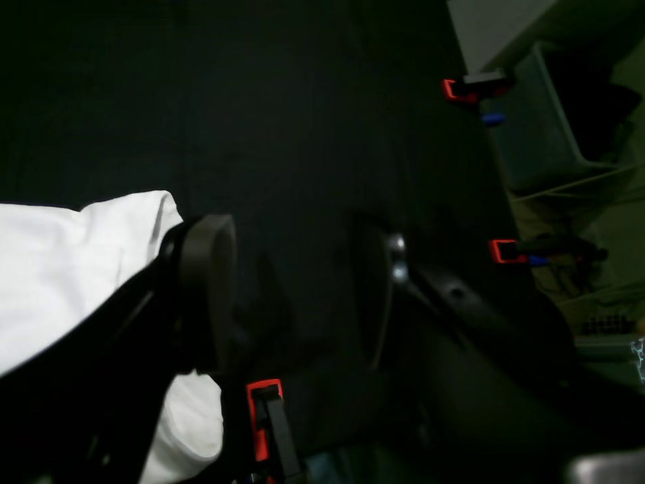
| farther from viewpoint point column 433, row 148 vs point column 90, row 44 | Point column 433, row 148 |
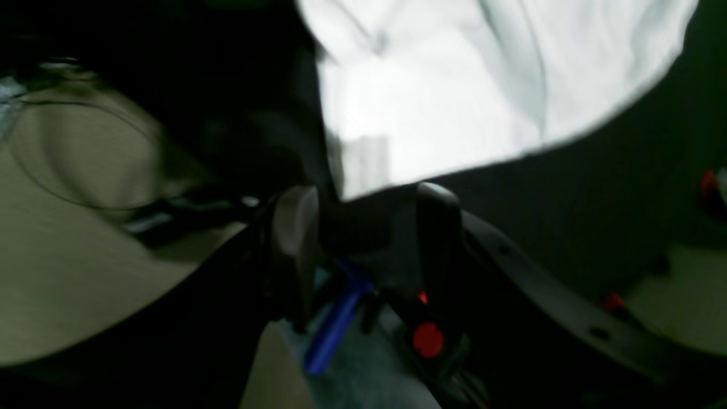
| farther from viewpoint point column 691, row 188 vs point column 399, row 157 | Point column 691, row 188 |
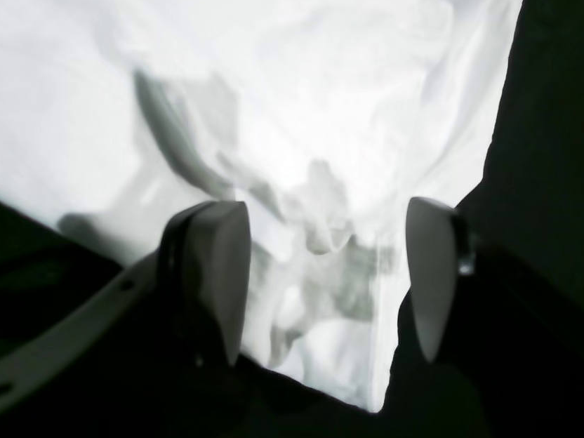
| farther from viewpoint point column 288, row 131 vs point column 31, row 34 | Point column 288, row 131 |
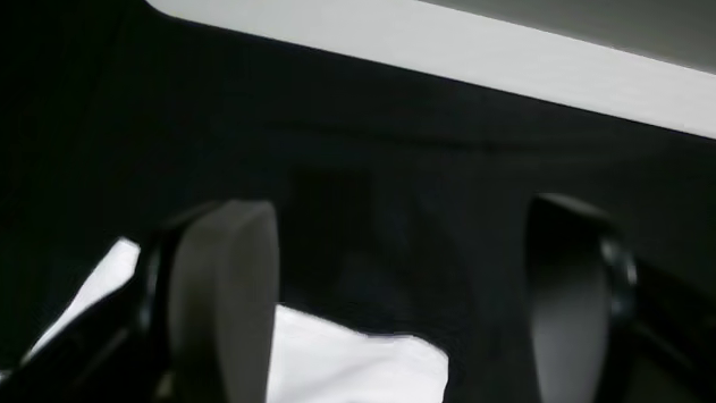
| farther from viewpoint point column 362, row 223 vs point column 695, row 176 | Point column 695, row 176 |
